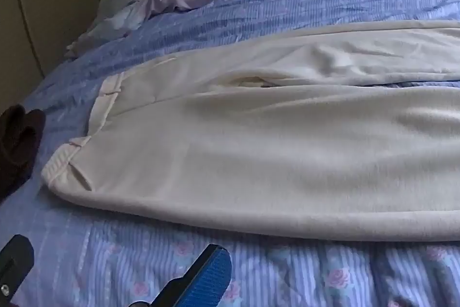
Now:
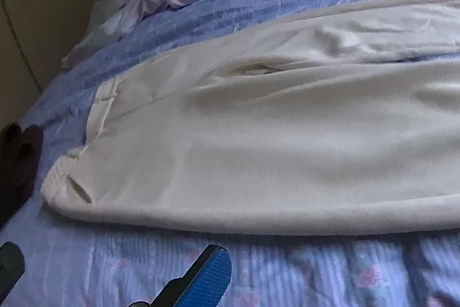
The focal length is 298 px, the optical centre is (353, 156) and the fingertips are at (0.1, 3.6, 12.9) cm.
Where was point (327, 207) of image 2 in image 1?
[307, 214]
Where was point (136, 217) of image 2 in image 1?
[133, 207]
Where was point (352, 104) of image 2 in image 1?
[338, 123]
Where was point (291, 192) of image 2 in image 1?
[277, 198]
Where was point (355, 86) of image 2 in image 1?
[342, 106]
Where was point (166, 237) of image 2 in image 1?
[159, 228]
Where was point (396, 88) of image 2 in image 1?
[380, 110]
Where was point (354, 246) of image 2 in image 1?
[326, 250]
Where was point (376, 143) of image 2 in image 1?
[355, 159]
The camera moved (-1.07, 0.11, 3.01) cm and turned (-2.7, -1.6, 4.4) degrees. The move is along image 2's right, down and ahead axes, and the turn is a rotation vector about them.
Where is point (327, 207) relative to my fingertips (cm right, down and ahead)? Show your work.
Match in image 1: (307, 214)
Lens distortion: small
Without the rotation = (307, 214) rotated by (2.7, 1.6, -4.4) degrees = (320, 202)
Shift in x = 320 - 327 = -7 px, too small to triangulate
Depth by eye ~ 23.6 cm
Right of the camera = (x - centre x) * depth / focal length = (327 - 353) * 23.6 / 298 = -2.1 cm
Down from the camera = (y - centre y) * depth / focal length = (207 - 156) * 23.6 / 298 = 4.0 cm
Offset = (right, down, depth) - fingertips = (-2.1, 4.0, 23.6) - (0.1, 3.6, 12.9) = (-2.2, 0.4, 10.7) cm
Between the fingers? no
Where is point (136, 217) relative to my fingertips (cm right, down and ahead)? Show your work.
Match in image 1: (133, 207)
Lens distortion: too large to triangulate
Depth by eye ~ 22.7 cm
Right of the camera ~ -21.0 cm
Down from the camera ~ 5.9 cm
Offset = (right, down, depth) - fingertips = (-21.0, 5.9, 22.7) - (0.1, 3.6, 12.9) = (-21.1, 2.3, 9.8) cm
Between the fingers? no
